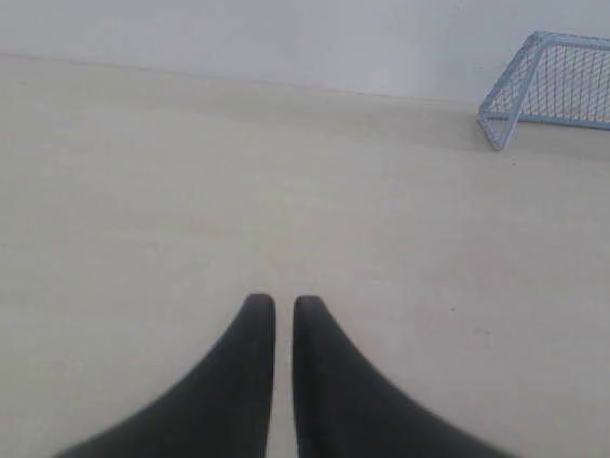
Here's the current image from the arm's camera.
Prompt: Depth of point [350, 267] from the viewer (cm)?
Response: 40.2 centimetres

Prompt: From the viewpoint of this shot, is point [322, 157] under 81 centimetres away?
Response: yep

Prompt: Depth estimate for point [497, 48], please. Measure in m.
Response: 0.637 metres

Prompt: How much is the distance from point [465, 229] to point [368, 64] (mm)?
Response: 295 millimetres

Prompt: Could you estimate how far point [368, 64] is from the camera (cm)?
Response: 65.5 centimetres

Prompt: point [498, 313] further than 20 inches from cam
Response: nope

